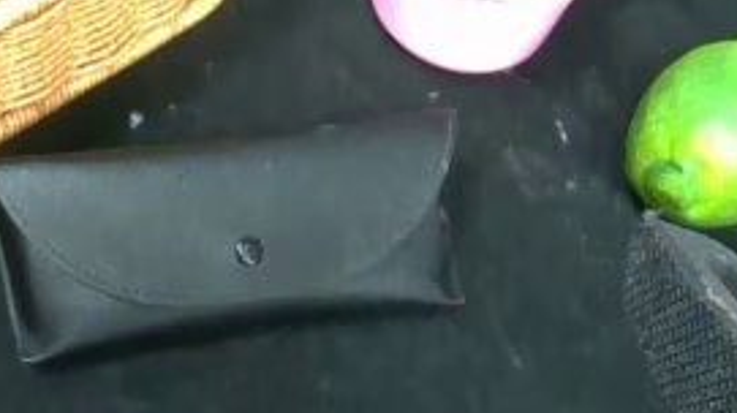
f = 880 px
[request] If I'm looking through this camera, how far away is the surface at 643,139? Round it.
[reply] around 36cm
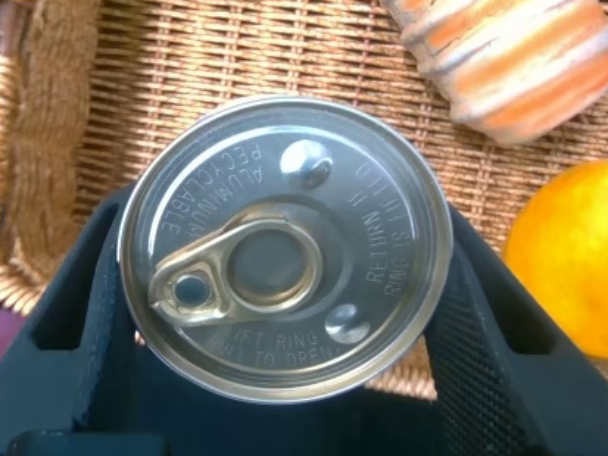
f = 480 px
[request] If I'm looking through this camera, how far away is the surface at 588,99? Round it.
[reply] around 18cm
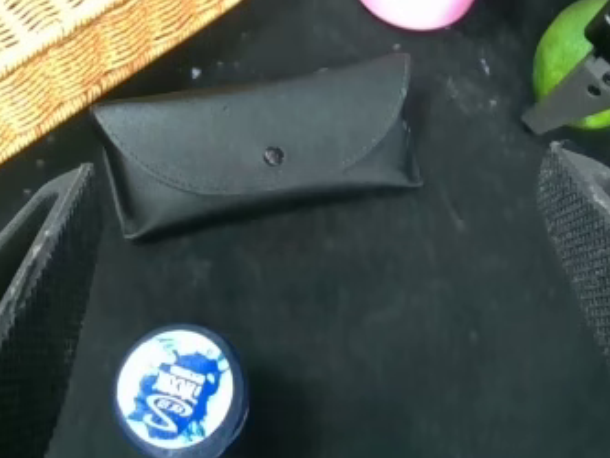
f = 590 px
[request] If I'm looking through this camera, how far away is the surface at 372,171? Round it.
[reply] around 32cm
